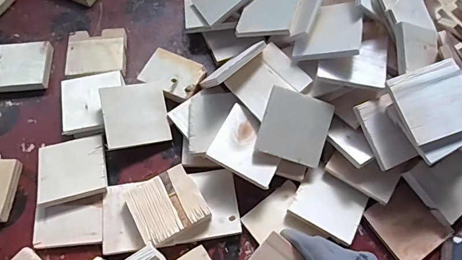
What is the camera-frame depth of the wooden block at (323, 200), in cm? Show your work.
Edges: (299, 185), (360, 221)
Actual size parallel to the image plane ≈ 9.5 cm
Size in the image = √((360 − 299)² + (221 − 185)²) = 71 px
Focal length ≈ 390 px
Depth = focal length × actual size ÷ size in the image = 390 × 9.5 ÷ 71 = 52.2 cm
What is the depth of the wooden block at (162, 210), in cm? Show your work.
Edges: (135, 223), (199, 189)
Actual size parallel to the image plane ≈ 9.6 cm
Size in the image = √((199 − 135)² + (223 − 189)²) = 72 px
Depth = focal length × actual size ÷ size in the image = 390 × 9.6 ÷ 72 = 52.0 cm
